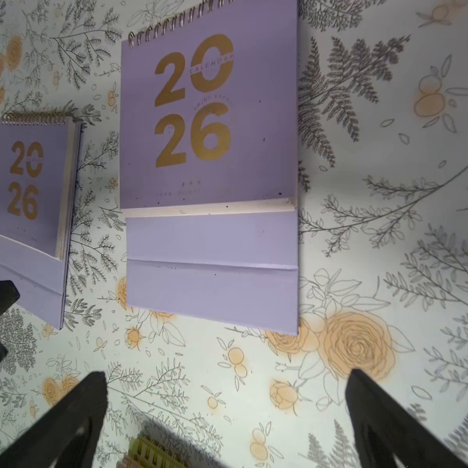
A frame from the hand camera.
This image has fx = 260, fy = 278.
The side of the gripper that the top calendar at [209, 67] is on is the left.
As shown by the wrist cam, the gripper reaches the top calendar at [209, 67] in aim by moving up.
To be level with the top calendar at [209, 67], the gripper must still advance 17.0 cm.
